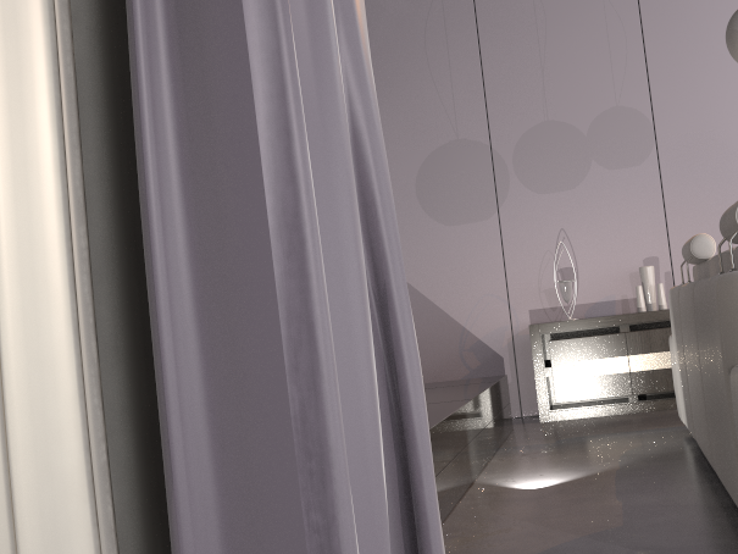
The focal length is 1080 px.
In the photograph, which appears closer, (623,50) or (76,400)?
(76,400)

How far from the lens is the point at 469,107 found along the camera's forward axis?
21.8 feet

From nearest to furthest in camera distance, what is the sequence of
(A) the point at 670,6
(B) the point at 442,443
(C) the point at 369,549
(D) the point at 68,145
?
1. (D) the point at 68,145
2. (C) the point at 369,549
3. (B) the point at 442,443
4. (A) the point at 670,6

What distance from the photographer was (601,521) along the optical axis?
10.2 feet

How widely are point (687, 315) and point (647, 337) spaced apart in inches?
94.7

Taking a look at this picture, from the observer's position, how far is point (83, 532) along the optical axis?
34.5 inches

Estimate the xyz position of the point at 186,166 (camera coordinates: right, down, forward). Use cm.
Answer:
(-15, -9, 89)

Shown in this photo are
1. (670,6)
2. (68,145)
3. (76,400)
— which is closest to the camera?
(76,400)

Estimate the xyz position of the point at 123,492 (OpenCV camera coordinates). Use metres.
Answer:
(-0.22, 0.19, 0.99)

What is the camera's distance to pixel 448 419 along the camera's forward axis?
12.3ft

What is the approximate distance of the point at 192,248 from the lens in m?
0.89

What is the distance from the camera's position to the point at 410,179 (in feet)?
22.0

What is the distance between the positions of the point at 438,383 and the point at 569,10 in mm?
2465

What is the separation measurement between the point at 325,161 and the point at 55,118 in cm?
26

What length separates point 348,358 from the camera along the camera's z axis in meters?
1.03

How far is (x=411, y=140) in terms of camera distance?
671cm

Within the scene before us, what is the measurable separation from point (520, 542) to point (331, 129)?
2.16 metres

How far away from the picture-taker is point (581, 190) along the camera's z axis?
21.2 ft

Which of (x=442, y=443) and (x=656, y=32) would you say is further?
(x=656, y=32)

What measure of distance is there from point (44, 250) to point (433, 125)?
5906 millimetres

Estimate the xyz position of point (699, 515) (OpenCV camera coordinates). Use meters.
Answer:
(0.94, 0.68, 3.02)

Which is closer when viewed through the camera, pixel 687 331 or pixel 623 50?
pixel 687 331

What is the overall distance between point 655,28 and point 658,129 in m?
0.62
